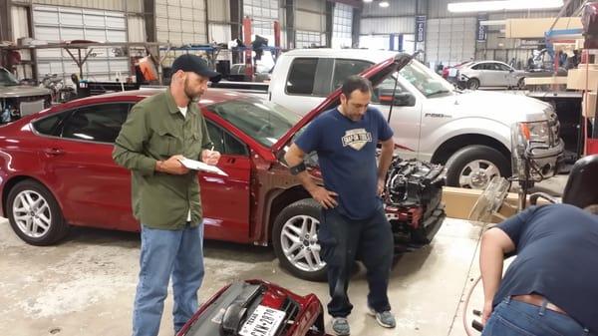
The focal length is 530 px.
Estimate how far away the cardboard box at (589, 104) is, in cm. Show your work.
Opposite edges: (589, 91), (588, 117)
Actual size: about 22.8 cm
Apparent size = sqrt((589 - 588)^2 + (117 - 91)^2) = 26 px
Depth = focal length * actual size / apparent size = 530 * 22.8 / 26 = 464.8 cm
